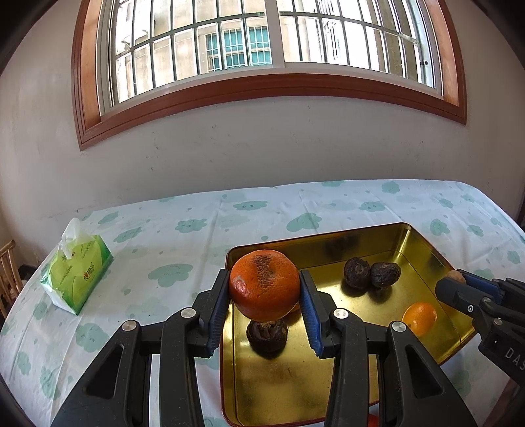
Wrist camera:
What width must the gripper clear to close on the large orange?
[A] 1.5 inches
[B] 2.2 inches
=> A
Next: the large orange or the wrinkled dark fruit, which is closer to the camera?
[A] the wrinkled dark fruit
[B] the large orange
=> B
